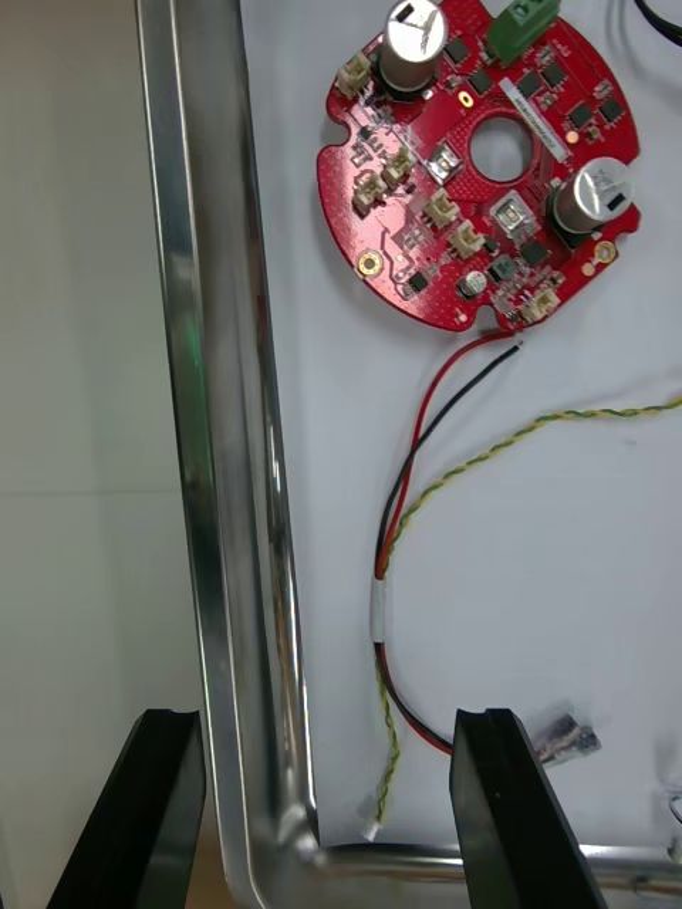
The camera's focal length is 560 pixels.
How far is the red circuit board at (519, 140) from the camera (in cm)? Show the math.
Physical size ≈ 9.0 cm
Edge pixels: (355, 268), (609, 70)
Size in pixels = √((609 - 355)² + (268 - 70)²) = 322 px
Depth = focal length · physical size / size in pixels = 560 · 9.0 / 322 = 15.7 cm
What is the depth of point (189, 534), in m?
0.167
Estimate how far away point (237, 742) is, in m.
0.183
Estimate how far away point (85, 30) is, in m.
0.173
